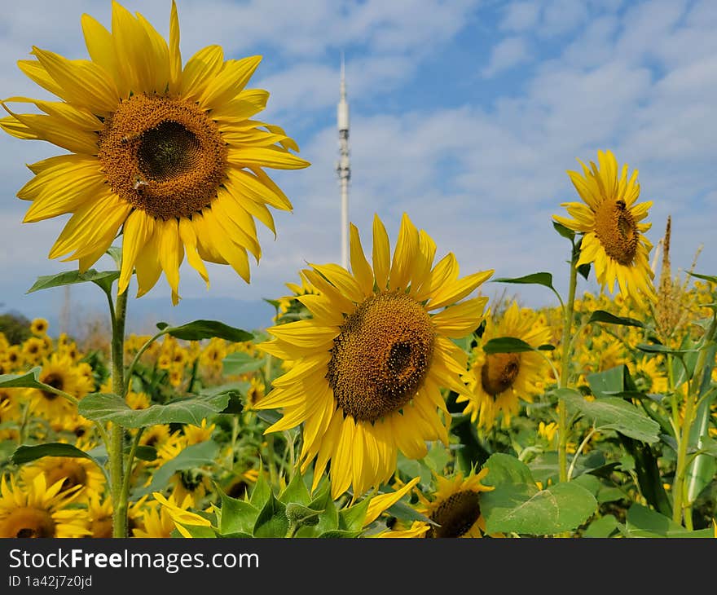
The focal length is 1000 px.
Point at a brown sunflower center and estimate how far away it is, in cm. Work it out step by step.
Pixel: (381, 356)
Edges: (352, 416), (409, 297)
Span in pixels = √((409 - 352)² + (416 - 297)²) = 132 px
Real span ≈ 9.9 cm
Depth = focal length · real span / span in pixels = 1000 · 9.9 / 132 = 75.0 cm
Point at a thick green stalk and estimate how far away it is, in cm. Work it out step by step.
Pixel: (116, 427)
Edges: (118, 295), (118, 535)
Span in pixels = 535 - 295 = 240 px
Real span ≈ 18.6 cm
Depth = focal length · real span / span in pixels = 1000 · 18.6 / 240 = 77.5 cm
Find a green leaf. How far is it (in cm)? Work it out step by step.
Pixel: (152, 412)
Edges: (77, 411), (226, 406)
Span in pixels = √((226 - 77)² + (411 - 406)²) = 149 px
Real span ≈ 10.7 cm
Depth = focal length · real span / span in pixels = 1000 · 10.7 / 149 = 71.8 cm
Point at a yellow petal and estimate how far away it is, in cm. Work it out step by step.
Pixel: (81, 82)
Edges: (32, 49), (116, 107)
Span in pixels = √((116 - 32)² + (107 - 49)²) = 102 px
Real span ≈ 7.7 cm
Depth = focal length · real span / span in pixels = 1000 · 7.7 / 102 = 75.5 cm
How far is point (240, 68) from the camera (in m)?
0.779
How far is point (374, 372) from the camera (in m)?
0.749
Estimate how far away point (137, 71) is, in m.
0.770
